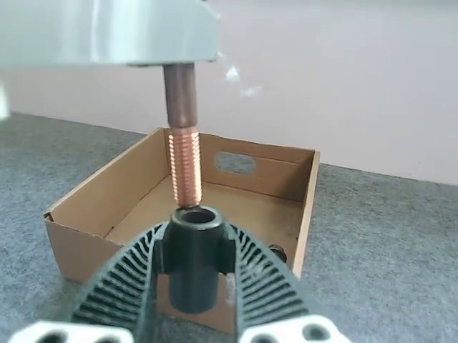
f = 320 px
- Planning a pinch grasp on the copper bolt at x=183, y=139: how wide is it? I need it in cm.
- approx. 1.0 cm
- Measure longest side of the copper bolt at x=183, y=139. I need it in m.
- approx. 0.029 m
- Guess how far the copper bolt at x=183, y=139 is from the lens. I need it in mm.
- approx. 109 mm
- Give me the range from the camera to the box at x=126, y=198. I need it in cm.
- approx. 31.6 cm
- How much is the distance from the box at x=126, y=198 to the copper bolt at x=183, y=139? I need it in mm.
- approx. 229 mm
